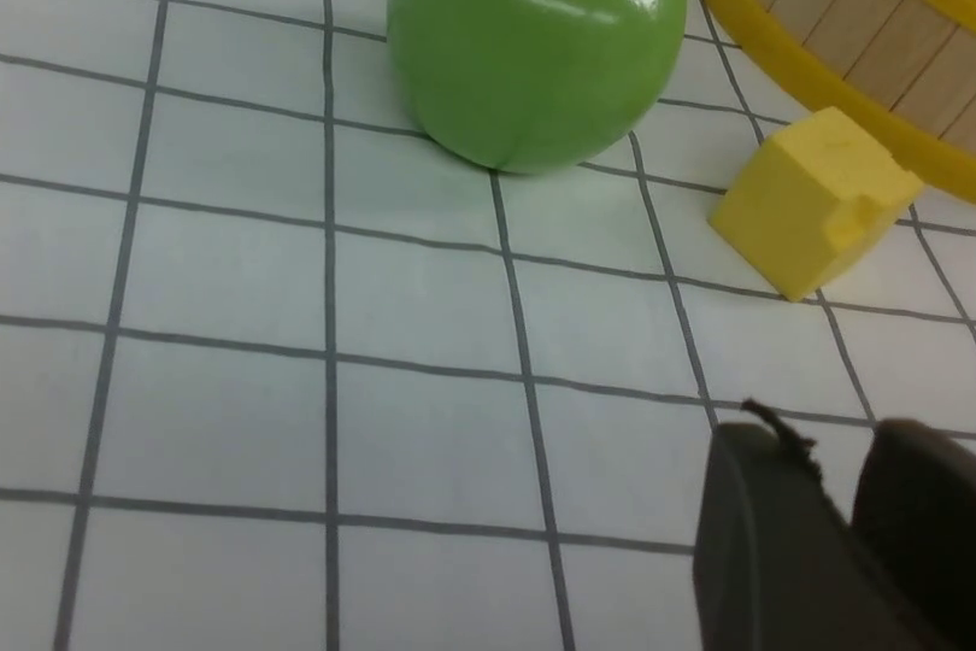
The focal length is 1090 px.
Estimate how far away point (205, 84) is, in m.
0.294
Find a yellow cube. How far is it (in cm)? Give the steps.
Location: (821, 194)
Edges: (751, 264), (872, 138)
Span in pixels = sqrt((872 - 751)^2 + (264 - 138)^2) = 175 px
Physical span ≈ 4.8 cm
Distance from the camera = focal length * physical span / span in pixels = 1090 * 4.8 / 175 = 29.9 cm
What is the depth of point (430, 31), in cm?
27.7
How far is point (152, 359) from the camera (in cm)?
23.1
